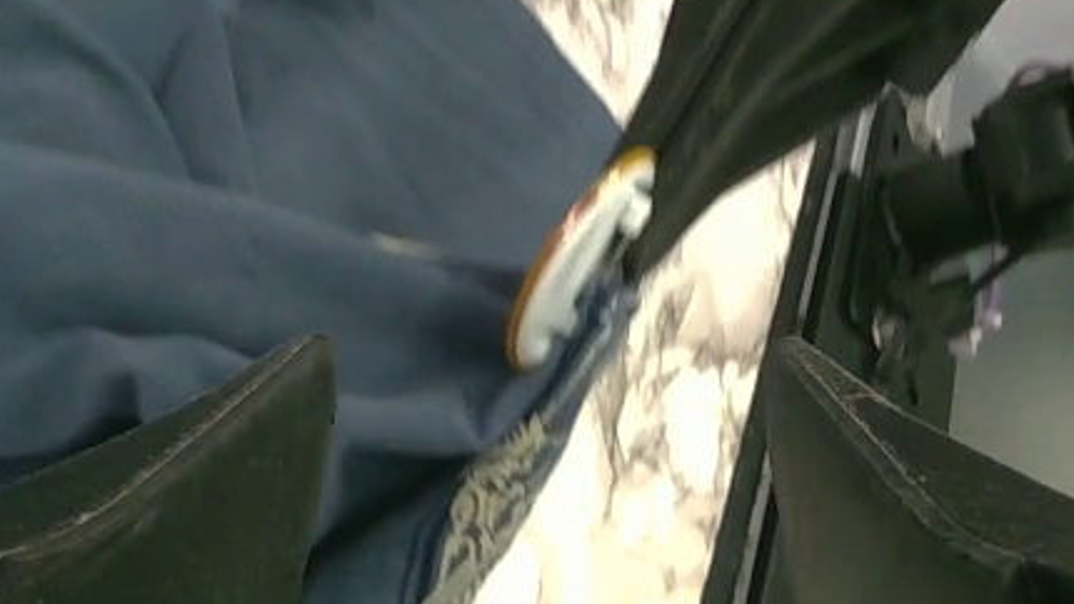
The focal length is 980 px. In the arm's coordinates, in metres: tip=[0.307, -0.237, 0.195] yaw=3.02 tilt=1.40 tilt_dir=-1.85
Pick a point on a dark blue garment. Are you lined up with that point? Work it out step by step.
Dark blue garment: pixel (141, 131)
Where the gripper would land if lowered straight down: (431, 407)
Offset right in the picture ≈ -0.034 m
Offset up in the picture ≈ 0.096 m
Picture right, in the arm's axes = (cos(yaw), sin(yaw)) = (cos(3.02), sin(3.02)) = (-0.993, 0.121)
Picture up, in the arm's axes = (-sin(yaw), cos(yaw)) = (-0.121, -0.993)
Move = offset right × picture right + offset up × picture up = -0.034 × (-0.993, 0.121) + 0.096 × (-0.121, -0.993) = (0.022, -0.099) m
Target = tip + move = (0.307, -0.237) + (0.022, -0.099) = (0.329, -0.336) m
Distance to move = √(0.022² + (-0.099)²) = 0.101 m
Lined up (within 0.02 m)? 0.101 ≥ 0.02, so no
